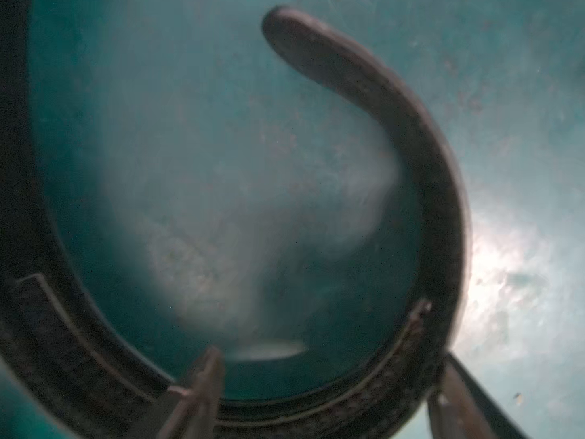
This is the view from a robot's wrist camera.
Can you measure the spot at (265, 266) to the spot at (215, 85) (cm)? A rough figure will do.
Around 7 centimeters, point to point.
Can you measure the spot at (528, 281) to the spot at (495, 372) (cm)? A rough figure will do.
Around 4 centimeters, point to point.
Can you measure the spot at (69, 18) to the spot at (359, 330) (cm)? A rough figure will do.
Around 16 centimeters, point to point.
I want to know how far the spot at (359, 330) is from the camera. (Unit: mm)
Close to 111 millimeters.
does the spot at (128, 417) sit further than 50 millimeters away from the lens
Yes.
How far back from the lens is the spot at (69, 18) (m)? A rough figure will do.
Its depth is about 0.11 meters.
